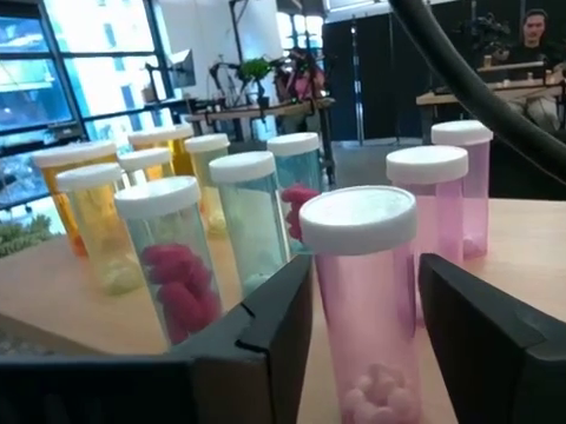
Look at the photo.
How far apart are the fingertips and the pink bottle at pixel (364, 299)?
1.3 centimeters
